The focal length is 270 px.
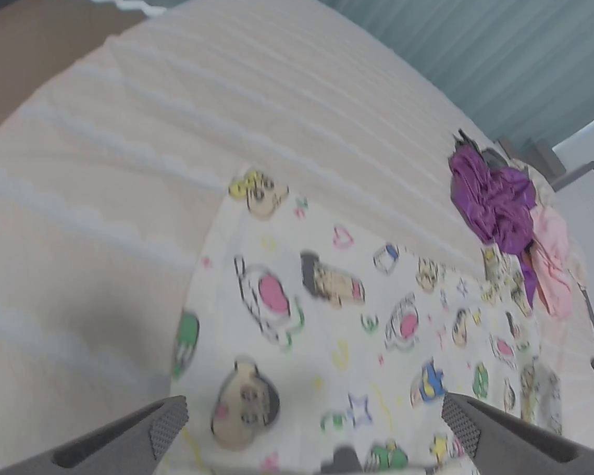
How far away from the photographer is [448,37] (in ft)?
3.52

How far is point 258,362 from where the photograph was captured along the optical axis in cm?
16.1

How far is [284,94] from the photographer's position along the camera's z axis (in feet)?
1.14

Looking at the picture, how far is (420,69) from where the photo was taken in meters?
1.24

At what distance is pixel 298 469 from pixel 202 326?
0.10m

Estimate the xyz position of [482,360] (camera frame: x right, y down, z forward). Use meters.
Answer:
(0.233, 0.150, 0.273)

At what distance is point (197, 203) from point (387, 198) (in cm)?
23.3

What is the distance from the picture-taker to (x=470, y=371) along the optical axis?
0.25 m

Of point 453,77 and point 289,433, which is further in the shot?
point 453,77

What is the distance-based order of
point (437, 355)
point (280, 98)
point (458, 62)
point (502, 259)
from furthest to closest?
1. point (458, 62)
2. point (502, 259)
3. point (280, 98)
4. point (437, 355)

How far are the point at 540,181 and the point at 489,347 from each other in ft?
4.65

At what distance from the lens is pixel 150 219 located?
7.04 inches

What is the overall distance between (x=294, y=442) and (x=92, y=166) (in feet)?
0.78

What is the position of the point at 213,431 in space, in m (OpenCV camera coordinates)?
(-0.047, 0.104, 0.122)

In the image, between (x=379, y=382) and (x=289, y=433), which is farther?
(x=379, y=382)

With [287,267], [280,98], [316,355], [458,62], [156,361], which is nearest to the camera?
[156,361]

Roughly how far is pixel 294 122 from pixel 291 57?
7.90 inches

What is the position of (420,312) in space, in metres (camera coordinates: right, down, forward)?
(0.126, 0.075, 0.253)

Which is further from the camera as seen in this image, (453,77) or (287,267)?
(453,77)

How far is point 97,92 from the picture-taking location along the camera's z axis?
21.2cm

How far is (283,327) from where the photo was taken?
180 millimetres

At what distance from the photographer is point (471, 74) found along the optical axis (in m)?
1.20

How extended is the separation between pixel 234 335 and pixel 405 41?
154.1 cm
